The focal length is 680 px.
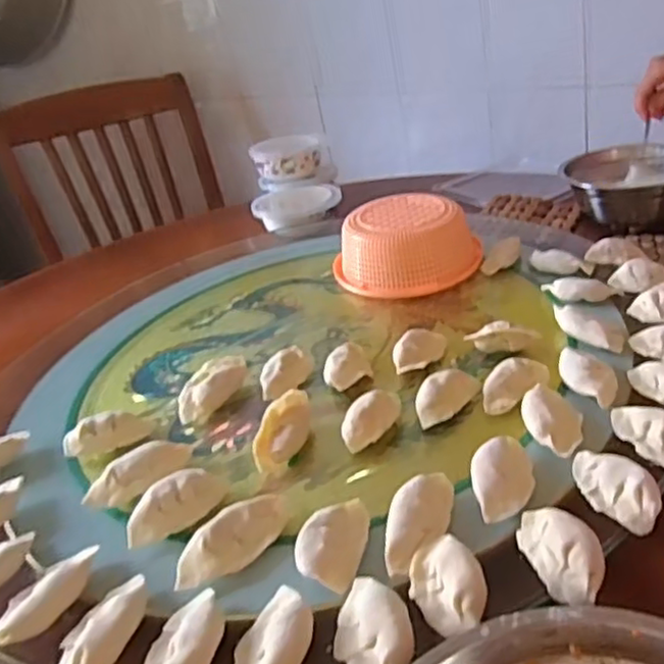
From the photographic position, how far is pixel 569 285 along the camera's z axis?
0.65 metres

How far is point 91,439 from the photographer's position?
59.6 cm

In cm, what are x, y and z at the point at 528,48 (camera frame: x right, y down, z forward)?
(39.2, -56.5, 126.9)

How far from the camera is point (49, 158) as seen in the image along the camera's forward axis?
1532 millimetres

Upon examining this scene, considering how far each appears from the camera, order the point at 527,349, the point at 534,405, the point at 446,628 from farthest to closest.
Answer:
the point at 527,349 > the point at 534,405 > the point at 446,628

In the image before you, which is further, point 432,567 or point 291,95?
point 291,95

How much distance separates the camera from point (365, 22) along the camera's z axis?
4.631 feet

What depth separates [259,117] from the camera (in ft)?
5.23

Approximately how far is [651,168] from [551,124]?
434 mm

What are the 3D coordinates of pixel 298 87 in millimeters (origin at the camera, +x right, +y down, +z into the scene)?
(-63, -550, 1538)

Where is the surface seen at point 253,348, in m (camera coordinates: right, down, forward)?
(-0.070, 0.014, 0.699)

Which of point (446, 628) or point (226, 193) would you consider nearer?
point (446, 628)

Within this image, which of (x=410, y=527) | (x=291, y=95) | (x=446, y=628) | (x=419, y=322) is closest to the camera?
(x=446, y=628)

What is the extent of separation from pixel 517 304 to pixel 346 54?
0.99m

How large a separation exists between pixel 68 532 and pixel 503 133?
3.765 ft

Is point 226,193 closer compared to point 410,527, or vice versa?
point 410,527

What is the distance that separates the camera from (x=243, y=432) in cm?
59.2

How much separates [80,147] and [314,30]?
21.77 inches

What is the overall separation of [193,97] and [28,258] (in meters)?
0.68

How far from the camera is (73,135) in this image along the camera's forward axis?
5.073 feet

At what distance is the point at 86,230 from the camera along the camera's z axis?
1576 millimetres

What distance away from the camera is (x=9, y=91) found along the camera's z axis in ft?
5.96

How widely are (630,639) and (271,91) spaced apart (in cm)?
144.1
